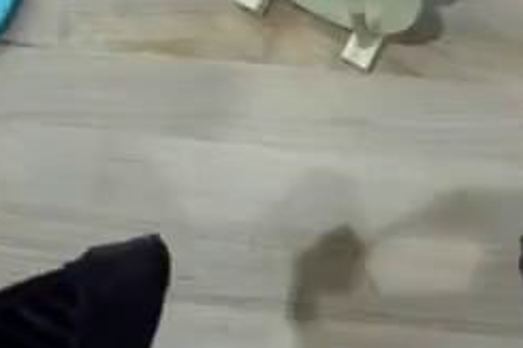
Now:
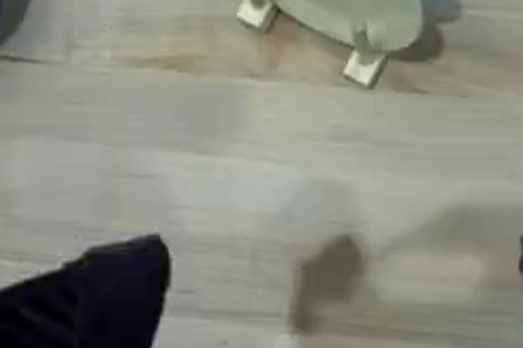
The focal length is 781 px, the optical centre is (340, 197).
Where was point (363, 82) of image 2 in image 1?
[362, 65]
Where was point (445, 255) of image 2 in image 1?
[444, 240]
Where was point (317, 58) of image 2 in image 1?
[314, 41]
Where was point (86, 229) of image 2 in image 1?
[85, 215]
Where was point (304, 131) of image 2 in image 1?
[302, 115]
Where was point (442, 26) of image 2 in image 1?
[441, 9]
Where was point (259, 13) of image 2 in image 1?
out of view
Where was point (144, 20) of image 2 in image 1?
[140, 4]
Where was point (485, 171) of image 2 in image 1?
[485, 156]
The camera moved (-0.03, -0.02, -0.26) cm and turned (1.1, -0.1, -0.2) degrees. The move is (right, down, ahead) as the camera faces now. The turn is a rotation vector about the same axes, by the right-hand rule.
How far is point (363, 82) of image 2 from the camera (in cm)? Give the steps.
Same point in image 1: (362, 65)
Lens distortion: small
With the camera's turn undone = (362, 65) rotated by (-1.1, 0.1, 0.2) degrees = (364, 80)
Disparity in y = 80 - 82 = -2 px, too small to triangulate
Estimated depth ≈ 42.7 cm
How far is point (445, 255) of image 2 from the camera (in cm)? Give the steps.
Same point in image 1: (444, 240)
Lens distortion: small
With the camera's turn undone = (444, 240) rotated by (-1.1, 0.1, 0.2) degrees = (445, 255)
Disparity in x = 445 - 445 = 0 px, too small to triangulate
Estimated depth ≈ 42.8 cm
